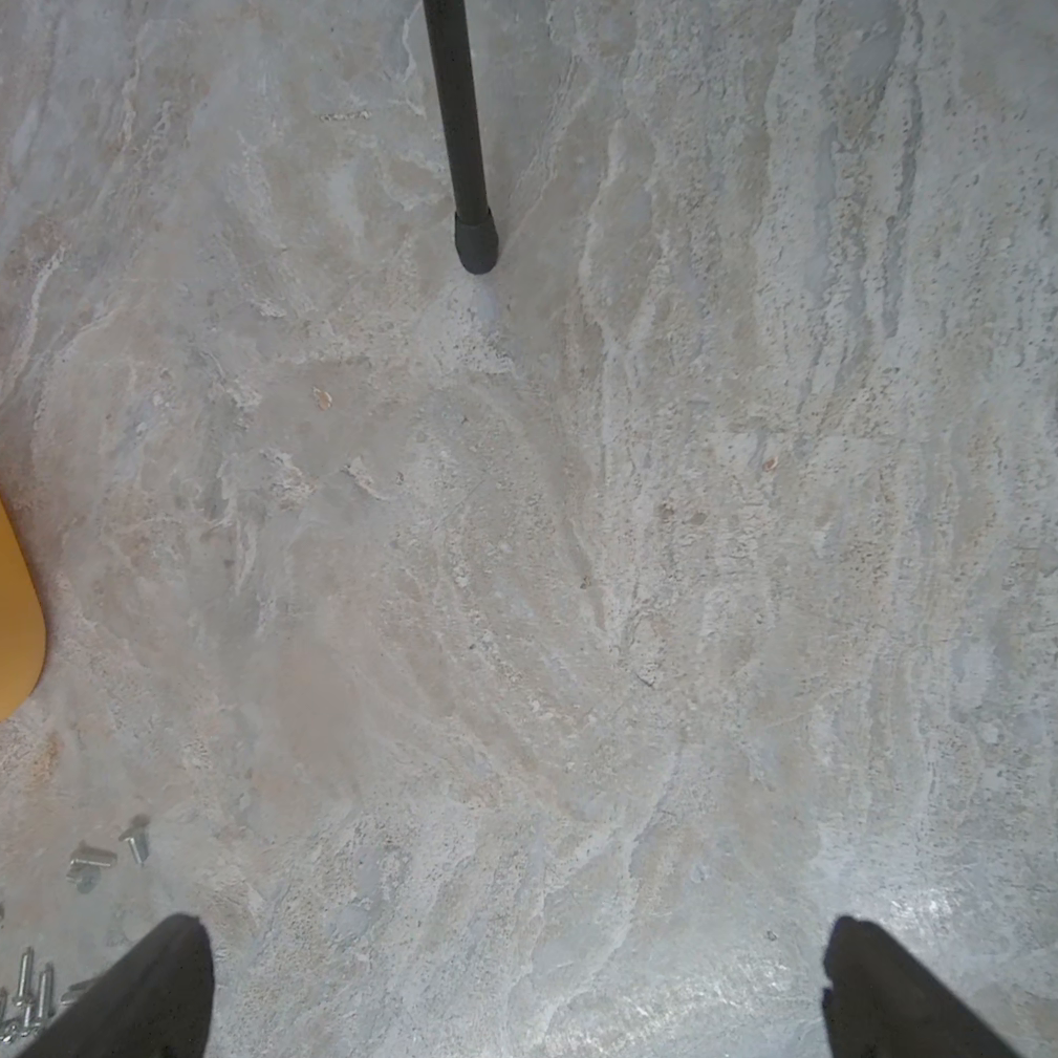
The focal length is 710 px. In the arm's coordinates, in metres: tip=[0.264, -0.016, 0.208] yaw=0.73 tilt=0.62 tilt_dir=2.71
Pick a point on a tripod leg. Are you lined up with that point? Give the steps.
Tripod leg: pixel (479, 240)
Spot straight below the gripper: (656, 731)
Error right in the image ≈ -0.068 m
Error up in the image ≈ 0.188 m
Image right, in the arm's axes = (cos(yaw), sin(yaw)) = (cos(0.73), sin(0.73)) = (0.745, 0.667)
Image up, in the arm's axes = (-sin(yaw), cos(yaw)) = (-0.667, 0.745)
Move = error right × image right + error up × image up = -0.068 × (0.745, 0.667) + 0.188 × (-0.667, 0.745) = (-0.176, 0.095) m
Target = tip + move = (0.264, -0.016) + (-0.176, 0.095) = (0.088, 0.079) m
Distance to move = √((-0.176)² + 0.095²) = 0.200 m
Lined up (within 0.02 m)? 0.200 ≥ 0.02, so no
